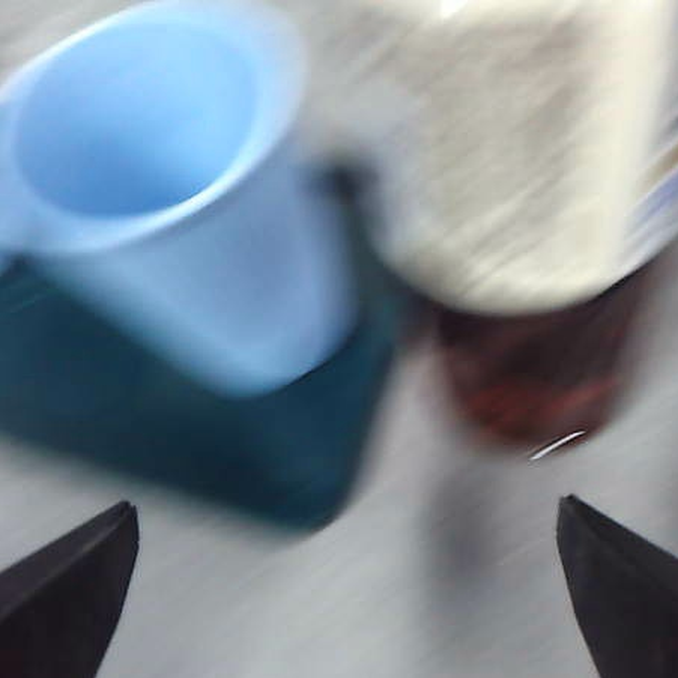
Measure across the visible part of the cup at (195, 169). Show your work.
Actual size ≈ 12.7 cm
Opposite edges: (36, 59), (350, 276)
Size in the image = √((350 - 36)² + (276 - 59)²) = 382 px
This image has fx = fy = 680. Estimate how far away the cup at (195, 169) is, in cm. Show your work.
Depth = focal length × actual size / size in the image = 680 × 12.7 / 382 = 22.6 cm
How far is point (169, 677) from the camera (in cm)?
21.4
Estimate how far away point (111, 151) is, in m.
0.213
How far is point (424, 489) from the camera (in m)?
0.225
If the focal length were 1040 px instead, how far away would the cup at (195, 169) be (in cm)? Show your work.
Depth = focal length × actual size / size in the image = 1040 × 12.7 / 382 = 34.6 cm
